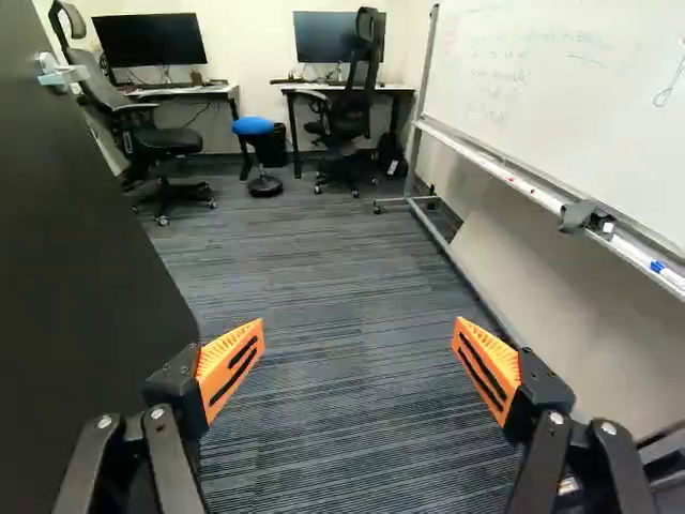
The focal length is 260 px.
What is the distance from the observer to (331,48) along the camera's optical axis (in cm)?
235.1

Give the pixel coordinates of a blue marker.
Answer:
(655, 267)

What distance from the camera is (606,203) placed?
699mm

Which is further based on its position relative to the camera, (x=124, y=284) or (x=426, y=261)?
(x=426, y=261)

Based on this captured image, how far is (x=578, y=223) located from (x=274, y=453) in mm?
1151

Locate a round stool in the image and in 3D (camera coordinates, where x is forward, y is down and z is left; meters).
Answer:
[254,125], at (1.957, -1.095, 0.751)

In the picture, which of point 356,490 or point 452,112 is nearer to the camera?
point 356,490

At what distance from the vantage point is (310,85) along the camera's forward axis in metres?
2.448

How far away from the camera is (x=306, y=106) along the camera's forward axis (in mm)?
2780

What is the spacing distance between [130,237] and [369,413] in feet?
3.232

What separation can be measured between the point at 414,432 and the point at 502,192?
3.760 feet

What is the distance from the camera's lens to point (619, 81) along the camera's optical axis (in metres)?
0.623

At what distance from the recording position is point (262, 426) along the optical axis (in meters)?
0.904

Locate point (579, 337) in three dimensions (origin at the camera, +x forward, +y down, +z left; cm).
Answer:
(91.5, 25.5, -83.1)

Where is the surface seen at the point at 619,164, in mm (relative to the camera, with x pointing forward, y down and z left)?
(654, -274, -707)

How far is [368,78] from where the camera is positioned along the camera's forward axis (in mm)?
1873

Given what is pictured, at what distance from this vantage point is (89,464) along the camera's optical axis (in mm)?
82

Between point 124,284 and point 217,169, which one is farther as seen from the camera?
point 217,169

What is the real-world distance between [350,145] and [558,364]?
2.151 metres
